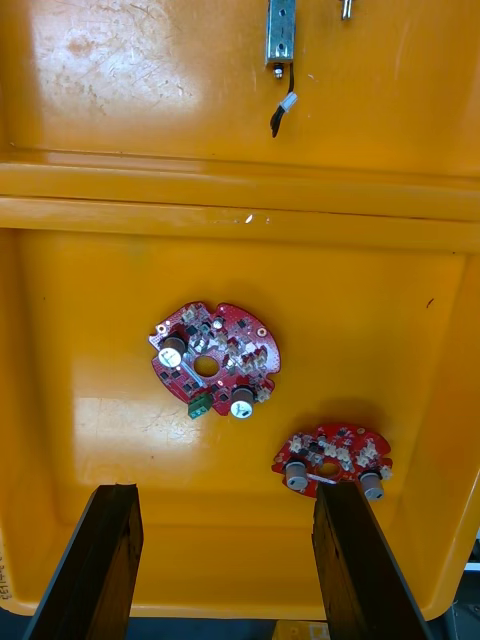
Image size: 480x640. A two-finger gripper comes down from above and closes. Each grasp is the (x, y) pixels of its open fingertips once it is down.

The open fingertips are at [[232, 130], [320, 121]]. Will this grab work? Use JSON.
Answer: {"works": true}

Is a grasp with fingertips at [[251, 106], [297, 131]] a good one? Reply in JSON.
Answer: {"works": true}

